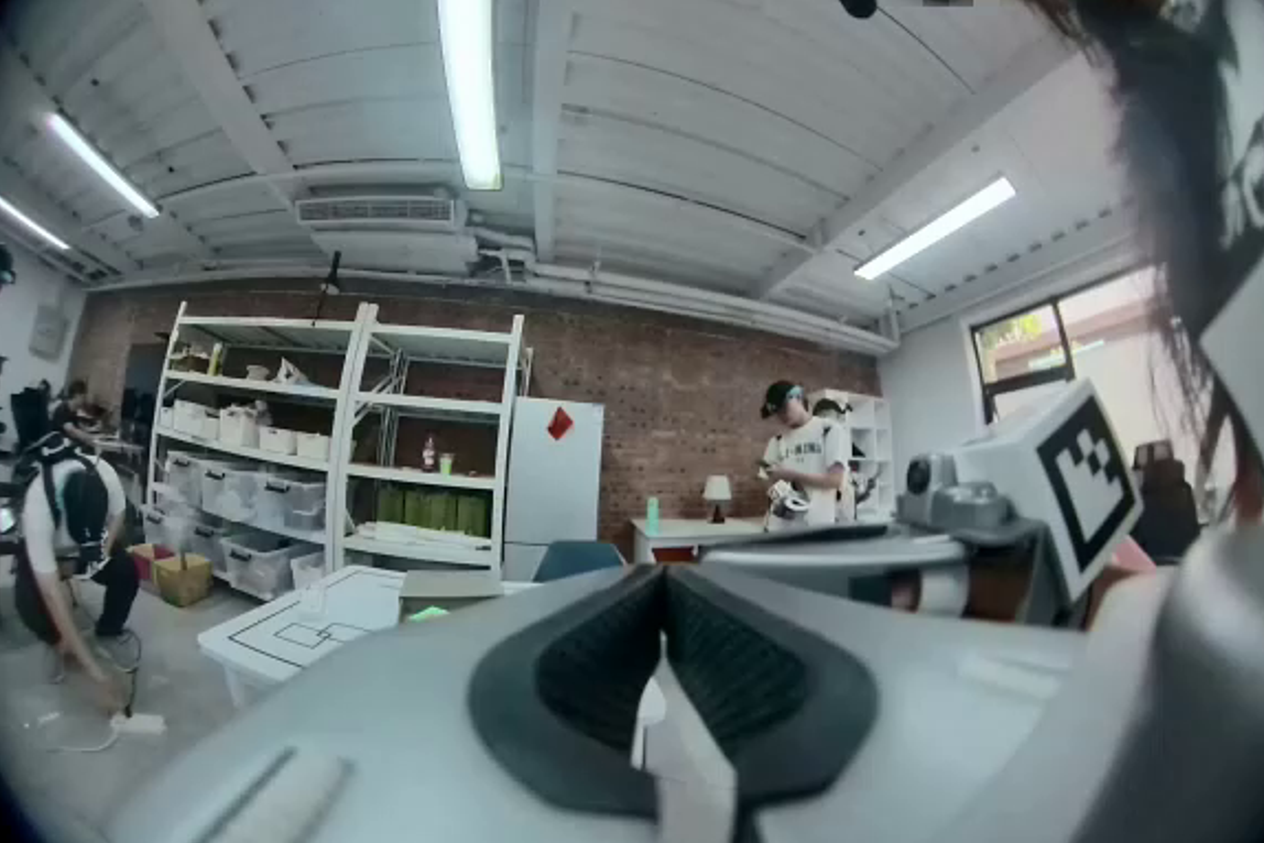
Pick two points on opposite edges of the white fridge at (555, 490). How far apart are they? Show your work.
True size ≈ 51.9 cm
Edge pixels: (506, 488), (596, 492)
Apparent size = √((596 - 506)² + (492 - 488)²) = 90 px
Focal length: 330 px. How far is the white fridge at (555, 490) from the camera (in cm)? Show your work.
Depth = focal length × true size / apparent size = 330 × 51.9 / 90 = 190.3 cm
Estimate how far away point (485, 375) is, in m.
2.405
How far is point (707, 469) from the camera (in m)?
2.786
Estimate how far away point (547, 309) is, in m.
2.643
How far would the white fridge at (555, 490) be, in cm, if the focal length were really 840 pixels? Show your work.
Depth = focal length × true size / apparent size = 840 × 51.9 / 90 = 484.4 cm
